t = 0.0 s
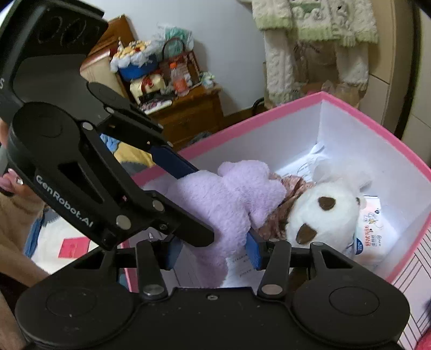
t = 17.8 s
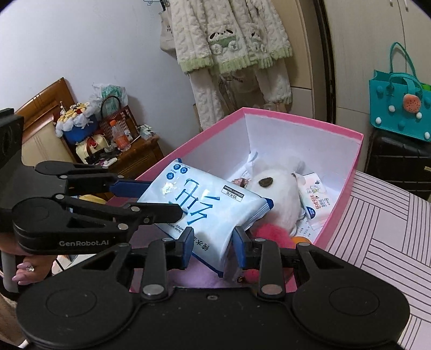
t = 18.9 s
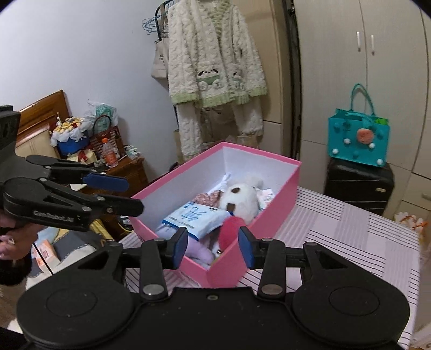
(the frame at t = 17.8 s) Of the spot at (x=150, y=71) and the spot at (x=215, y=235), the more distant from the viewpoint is the spot at (x=150, y=71).
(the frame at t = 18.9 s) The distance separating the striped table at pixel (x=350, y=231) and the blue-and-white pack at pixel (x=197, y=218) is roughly thirty-two centimetres.
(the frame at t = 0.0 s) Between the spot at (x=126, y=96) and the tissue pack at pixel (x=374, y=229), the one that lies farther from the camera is the spot at (x=126, y=96).
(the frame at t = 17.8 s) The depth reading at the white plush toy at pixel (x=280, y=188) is twenty-one centimetres.
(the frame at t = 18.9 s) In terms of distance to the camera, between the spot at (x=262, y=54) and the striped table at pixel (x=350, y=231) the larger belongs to the spot at (x=262, y=54).
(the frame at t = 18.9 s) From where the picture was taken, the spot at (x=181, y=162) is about one hundred sixty-one centimetres away.
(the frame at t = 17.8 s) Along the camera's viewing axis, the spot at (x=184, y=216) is eighteen centimetres out.
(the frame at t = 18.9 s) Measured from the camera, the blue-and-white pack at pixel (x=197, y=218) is thirty-six centimetres away.
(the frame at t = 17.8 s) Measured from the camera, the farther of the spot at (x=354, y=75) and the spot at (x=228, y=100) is the spot at (x=228, y=100).
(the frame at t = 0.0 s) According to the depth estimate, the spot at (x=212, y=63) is one hundred twelve centimetres from the camera.
